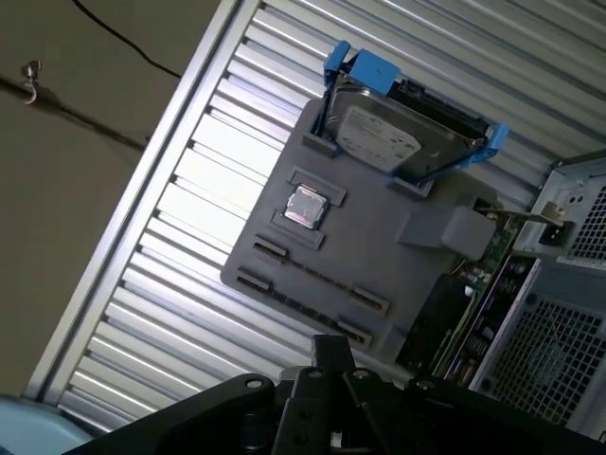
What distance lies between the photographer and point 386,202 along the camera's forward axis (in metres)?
0.374

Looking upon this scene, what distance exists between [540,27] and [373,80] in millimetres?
287

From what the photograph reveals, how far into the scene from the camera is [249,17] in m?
0.376

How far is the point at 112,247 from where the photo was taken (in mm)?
376

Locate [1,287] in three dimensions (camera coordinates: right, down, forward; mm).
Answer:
(-951, 175, 1163)

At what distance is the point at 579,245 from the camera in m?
0.312

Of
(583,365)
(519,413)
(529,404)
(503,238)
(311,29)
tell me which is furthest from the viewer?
(311,29)

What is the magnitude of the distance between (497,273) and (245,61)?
13.19 inches

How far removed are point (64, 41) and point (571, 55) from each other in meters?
1.333

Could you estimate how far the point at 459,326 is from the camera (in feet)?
0.996

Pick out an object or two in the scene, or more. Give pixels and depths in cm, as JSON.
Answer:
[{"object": "grey tray", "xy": [379, 256], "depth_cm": 37.5}, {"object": "hard drive", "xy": [379, 136], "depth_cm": 28.5}]

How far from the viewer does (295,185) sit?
0.365 meters

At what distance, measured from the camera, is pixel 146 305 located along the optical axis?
1.247ft

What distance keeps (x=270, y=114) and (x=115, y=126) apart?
3.192 feet

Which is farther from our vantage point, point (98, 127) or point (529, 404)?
point (98, 127)

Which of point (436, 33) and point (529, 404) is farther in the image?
point (436, 33)

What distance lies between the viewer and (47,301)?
1162 millimetres

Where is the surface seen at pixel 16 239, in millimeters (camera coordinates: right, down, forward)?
(-900, 23, 1159)
